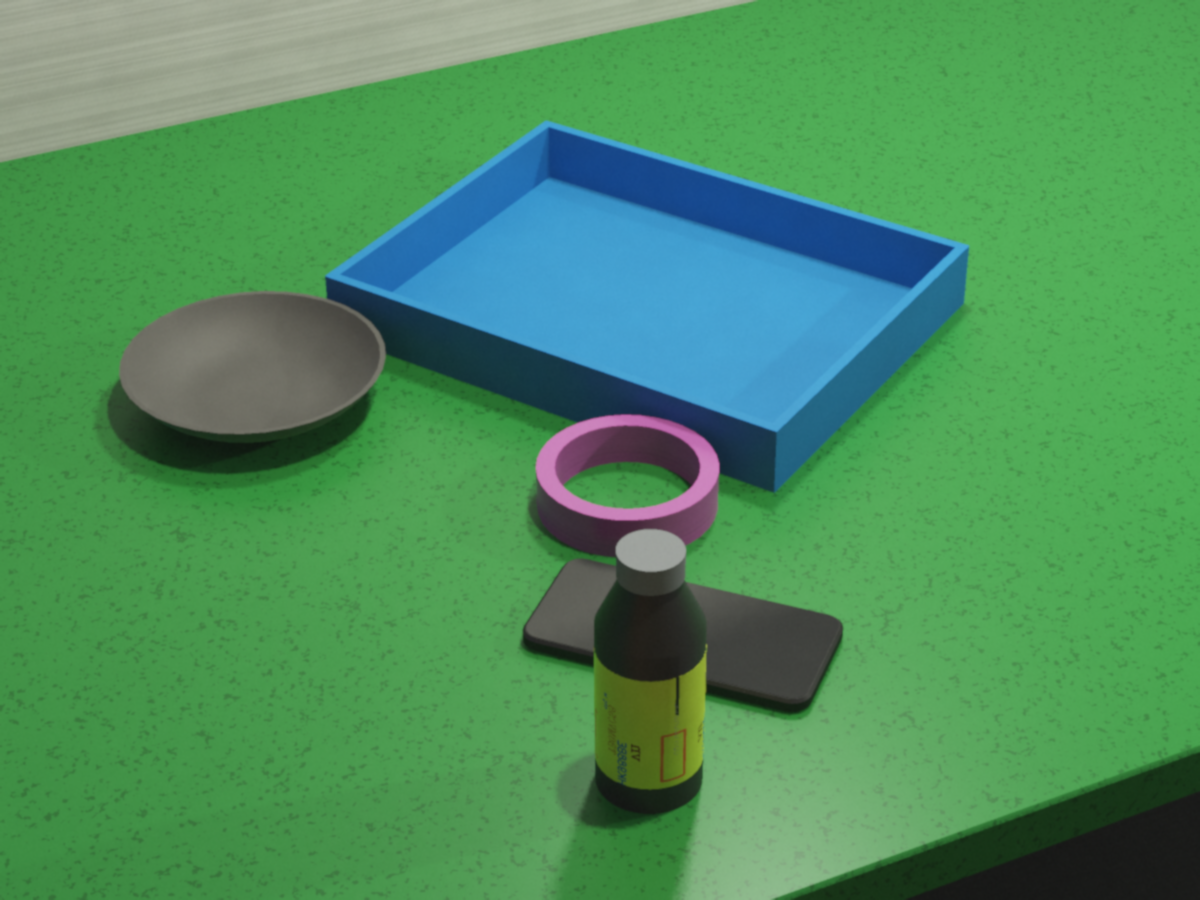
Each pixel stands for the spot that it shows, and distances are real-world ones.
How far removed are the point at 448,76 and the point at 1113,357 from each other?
21.23 inches

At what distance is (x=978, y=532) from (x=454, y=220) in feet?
1.339

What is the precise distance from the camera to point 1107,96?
1.708 meters

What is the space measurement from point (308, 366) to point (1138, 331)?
18.89 inches

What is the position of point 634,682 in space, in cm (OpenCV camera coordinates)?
(1.5, 10.0, 108.5)

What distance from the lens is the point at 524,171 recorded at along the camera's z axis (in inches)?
62.30

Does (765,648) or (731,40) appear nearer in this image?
(765,648)

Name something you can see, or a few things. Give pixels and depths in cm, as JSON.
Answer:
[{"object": "bottle", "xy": [649, 679], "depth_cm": 108.3}, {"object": "tray", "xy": [656, 296], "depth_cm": 148.9}]

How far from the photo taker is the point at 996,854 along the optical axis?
113.5 cm

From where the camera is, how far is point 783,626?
1.224 meters

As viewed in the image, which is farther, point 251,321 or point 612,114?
point 612,114

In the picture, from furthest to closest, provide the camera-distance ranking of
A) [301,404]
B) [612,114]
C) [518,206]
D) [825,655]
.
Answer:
[612,114] → [518,206] → [301,404] → [825,655]

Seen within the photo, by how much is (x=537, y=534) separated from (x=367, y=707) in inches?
6.18

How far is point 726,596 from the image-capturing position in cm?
124.4

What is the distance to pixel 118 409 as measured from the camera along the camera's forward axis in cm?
139.8

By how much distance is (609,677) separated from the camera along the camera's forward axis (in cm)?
109.2

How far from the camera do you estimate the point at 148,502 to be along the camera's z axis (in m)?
1.325

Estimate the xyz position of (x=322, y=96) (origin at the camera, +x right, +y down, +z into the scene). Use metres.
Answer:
(-0.189, -0.241, 1.713)
